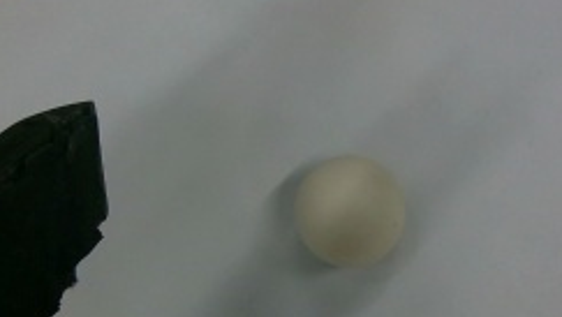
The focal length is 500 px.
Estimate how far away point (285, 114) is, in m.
0.219
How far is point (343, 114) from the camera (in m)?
0.217
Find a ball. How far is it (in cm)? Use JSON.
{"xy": [348, 209], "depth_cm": 16.9}
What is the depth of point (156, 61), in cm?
23.3
